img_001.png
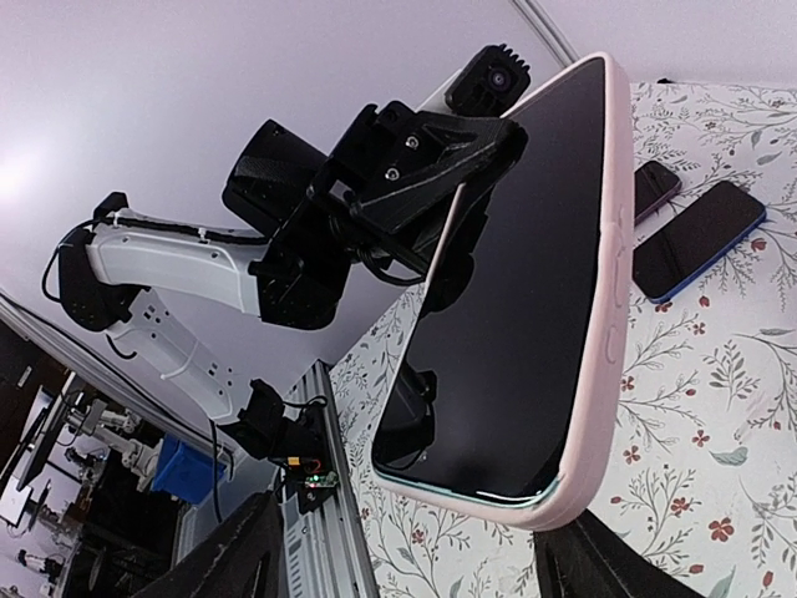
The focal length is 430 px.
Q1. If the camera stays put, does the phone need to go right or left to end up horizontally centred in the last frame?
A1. Left.

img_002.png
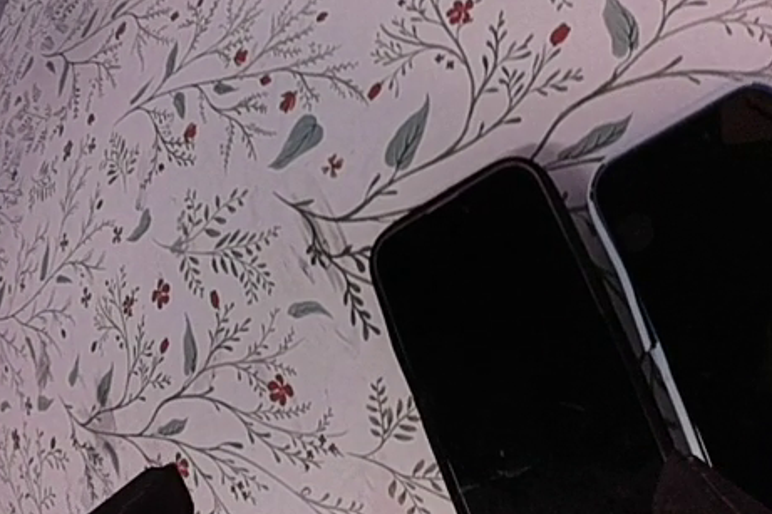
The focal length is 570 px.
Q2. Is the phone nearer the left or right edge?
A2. Right.

